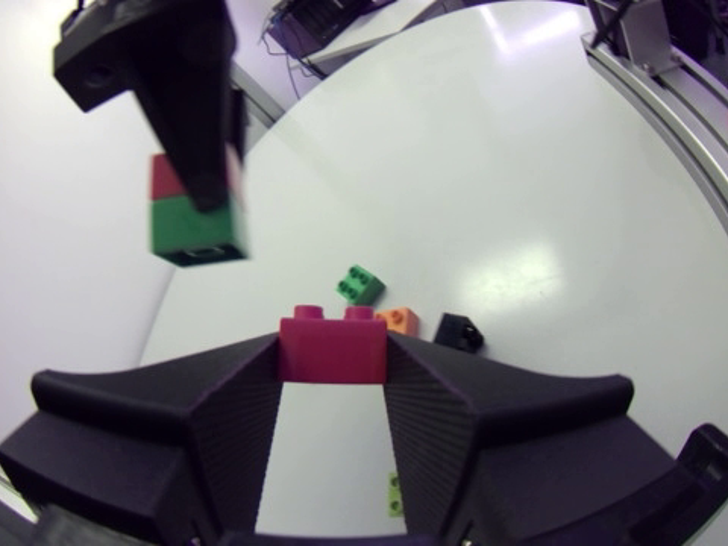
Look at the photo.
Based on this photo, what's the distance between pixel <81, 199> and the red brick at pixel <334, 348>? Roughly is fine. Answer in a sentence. The real-world distance between pixel <81, 199> and the red brick at pixel <334, 348> is approximately 31 inches.
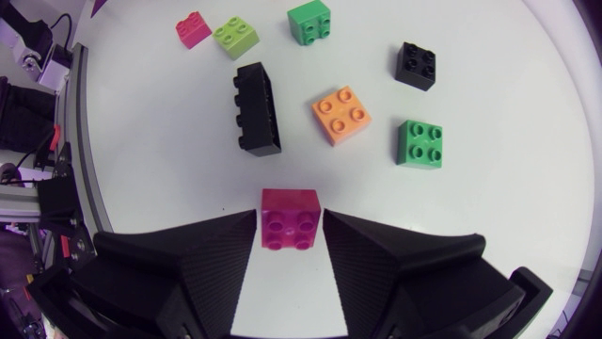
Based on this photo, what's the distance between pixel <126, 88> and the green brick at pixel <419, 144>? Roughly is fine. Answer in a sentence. The real-world distance between pixel <126, 88> and the green brick at pixel <419, 144> is approximately 13 inches.
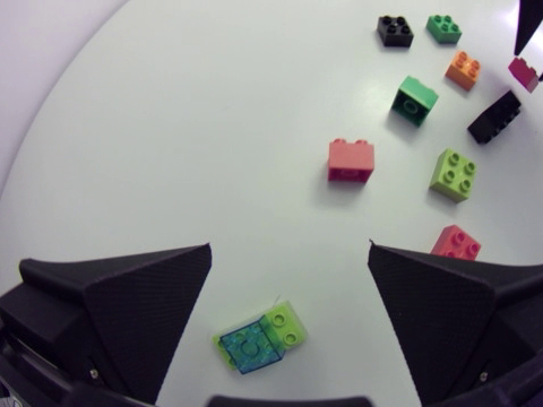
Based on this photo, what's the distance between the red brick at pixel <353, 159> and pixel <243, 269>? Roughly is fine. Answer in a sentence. The real-world distance between the red brick at pixel <353, 159> and pixel <243, 269> is approximately 5 inches.
